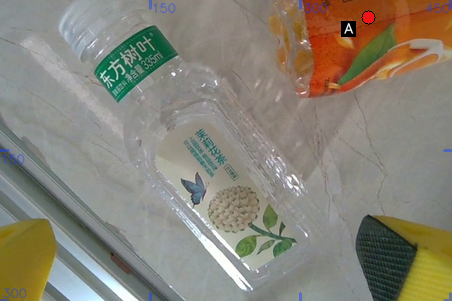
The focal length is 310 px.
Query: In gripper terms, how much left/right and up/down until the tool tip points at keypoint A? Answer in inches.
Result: 2.4 right / 2.2 up
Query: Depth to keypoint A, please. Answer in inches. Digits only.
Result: 4.5
